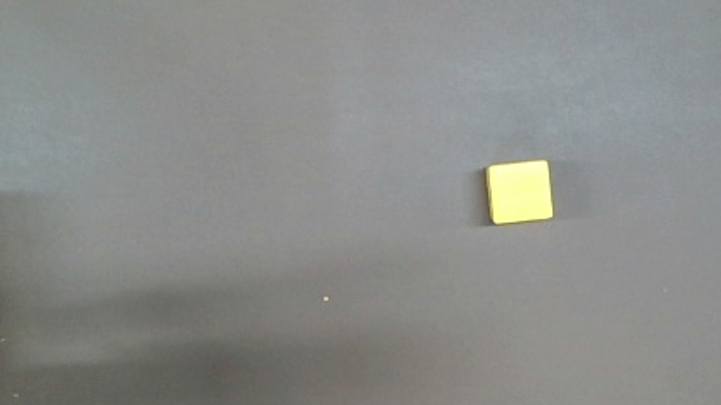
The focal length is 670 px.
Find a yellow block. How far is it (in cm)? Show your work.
Location: (520, 190)
Opposite edges: (488, 195), (550, 188)
Apparent span = sqrt((550 - 488)^2 + (195 - 188)^2) = 62 px
Physical span: about 5.3 cm
Distance = focal length * physical span / apparent span = 670 * 5.3 / 62 = 57.3 cm
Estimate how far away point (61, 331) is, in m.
0.632
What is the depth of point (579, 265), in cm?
61.3
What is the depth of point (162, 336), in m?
0.630
